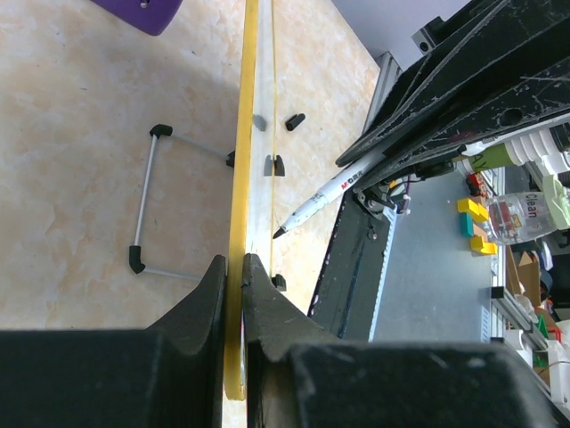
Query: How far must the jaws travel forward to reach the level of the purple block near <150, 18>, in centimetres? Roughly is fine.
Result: 34
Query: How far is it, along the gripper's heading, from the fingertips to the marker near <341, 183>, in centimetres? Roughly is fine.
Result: 7
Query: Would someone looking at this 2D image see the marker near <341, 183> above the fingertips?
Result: yes
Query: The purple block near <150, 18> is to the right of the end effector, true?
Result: no
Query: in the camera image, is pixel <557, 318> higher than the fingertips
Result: no
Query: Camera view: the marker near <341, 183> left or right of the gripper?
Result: right
